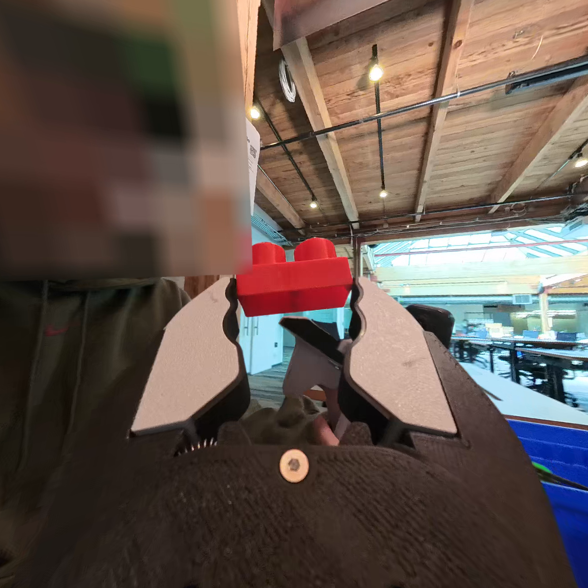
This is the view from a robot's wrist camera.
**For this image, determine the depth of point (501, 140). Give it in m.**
About 3.2 m.

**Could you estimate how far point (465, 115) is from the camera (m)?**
About 2.9 m.

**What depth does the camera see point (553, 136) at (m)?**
About 2.8 m.

